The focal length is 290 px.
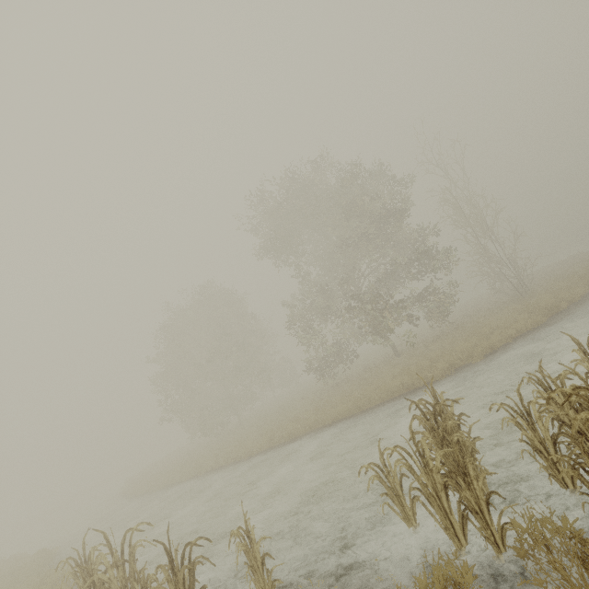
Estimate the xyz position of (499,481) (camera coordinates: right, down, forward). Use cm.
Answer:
(356, 325, 512)

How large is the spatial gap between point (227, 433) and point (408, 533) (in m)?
25.0

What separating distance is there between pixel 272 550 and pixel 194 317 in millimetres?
24473

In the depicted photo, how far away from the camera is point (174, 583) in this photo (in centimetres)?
437

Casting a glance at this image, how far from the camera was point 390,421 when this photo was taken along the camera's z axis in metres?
10.7

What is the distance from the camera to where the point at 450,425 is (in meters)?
5.07

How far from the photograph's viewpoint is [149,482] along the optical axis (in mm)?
22234

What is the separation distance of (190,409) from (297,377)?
19150mm

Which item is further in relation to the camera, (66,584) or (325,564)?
(66,584)

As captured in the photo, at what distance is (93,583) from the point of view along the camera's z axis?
5.14 m

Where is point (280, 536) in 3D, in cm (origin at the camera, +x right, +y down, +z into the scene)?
(-33, 564, 687)

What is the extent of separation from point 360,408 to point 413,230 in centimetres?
1222

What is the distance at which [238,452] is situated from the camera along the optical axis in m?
17.2

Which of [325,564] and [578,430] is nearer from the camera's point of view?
[578,430]

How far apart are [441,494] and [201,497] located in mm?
13043

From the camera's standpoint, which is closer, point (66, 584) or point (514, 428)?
point (514, 428)

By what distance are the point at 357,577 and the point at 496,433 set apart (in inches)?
173

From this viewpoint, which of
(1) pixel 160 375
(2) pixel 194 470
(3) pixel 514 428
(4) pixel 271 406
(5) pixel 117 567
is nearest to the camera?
(5) pixel 117 567

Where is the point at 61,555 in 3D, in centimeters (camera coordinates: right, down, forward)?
(-1232, 1378, 1555)

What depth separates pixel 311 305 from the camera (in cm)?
2284

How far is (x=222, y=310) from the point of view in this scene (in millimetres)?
29016

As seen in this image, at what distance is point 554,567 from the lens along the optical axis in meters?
2.52

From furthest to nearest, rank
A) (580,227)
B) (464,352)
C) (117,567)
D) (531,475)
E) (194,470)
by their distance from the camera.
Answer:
(580,227)
(194,470)
(464,352)
(117,567)
(531,475)
